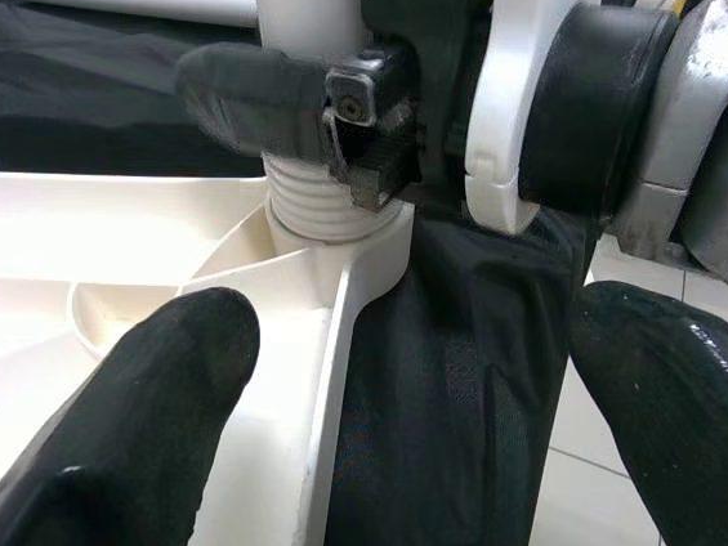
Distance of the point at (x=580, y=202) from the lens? 106 mm.
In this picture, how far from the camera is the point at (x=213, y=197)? 202 mm.
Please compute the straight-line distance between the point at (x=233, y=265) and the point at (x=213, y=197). 35 mm.
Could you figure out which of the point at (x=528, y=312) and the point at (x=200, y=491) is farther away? The point at (x=528, y=312).
